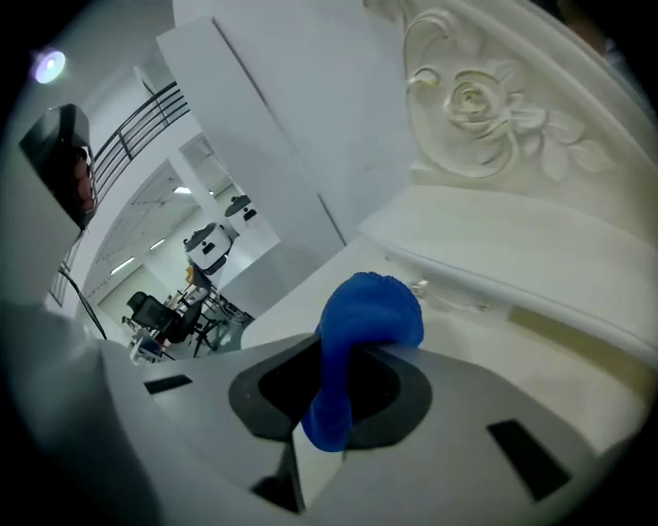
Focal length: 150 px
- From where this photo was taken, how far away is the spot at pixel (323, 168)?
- 48.1cm
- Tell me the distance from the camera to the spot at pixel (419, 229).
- 14.6cm
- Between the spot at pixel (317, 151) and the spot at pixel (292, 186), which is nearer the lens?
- the spot at pixel (317, 151)
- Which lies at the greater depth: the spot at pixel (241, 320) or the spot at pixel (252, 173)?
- the spot at pixel (241, 320)
